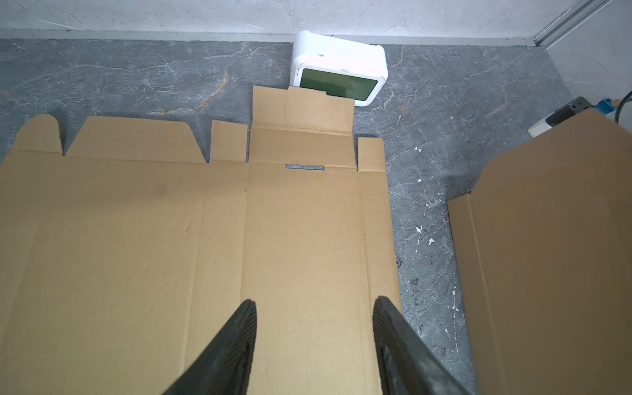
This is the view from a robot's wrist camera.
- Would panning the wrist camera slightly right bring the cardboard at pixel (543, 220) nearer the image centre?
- yes
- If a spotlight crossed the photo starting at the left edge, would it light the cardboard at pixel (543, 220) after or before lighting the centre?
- after
